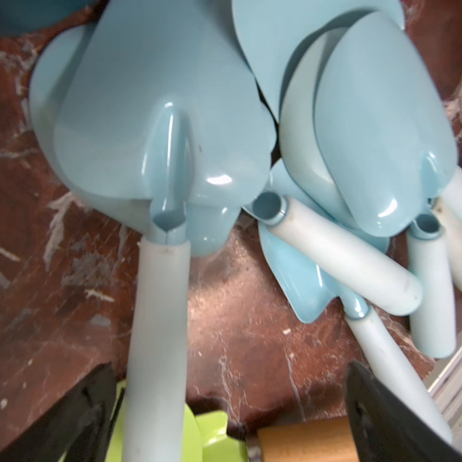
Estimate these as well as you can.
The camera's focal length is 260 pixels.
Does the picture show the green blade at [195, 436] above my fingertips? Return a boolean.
false
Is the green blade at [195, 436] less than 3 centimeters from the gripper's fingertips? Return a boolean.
false
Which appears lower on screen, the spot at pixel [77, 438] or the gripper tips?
the spot at pixel [77, 438]
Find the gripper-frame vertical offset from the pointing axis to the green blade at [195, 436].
6.6 centimeters down
